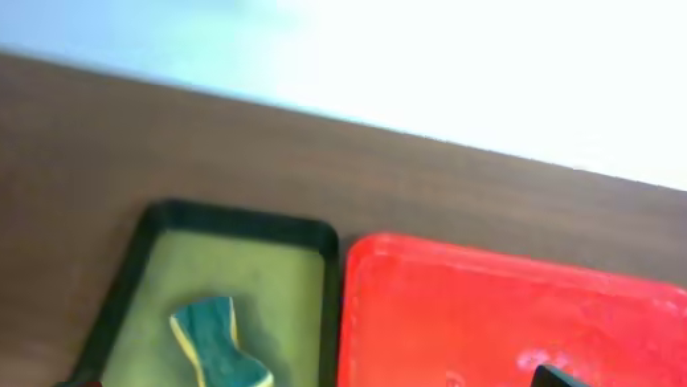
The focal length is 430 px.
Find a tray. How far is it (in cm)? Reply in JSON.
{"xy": [256, 252], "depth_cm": 43.1}
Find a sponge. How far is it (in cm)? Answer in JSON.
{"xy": [234, 378], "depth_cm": 31.6}
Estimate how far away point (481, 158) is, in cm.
60.6
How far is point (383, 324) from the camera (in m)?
0.402
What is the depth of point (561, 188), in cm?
59.0
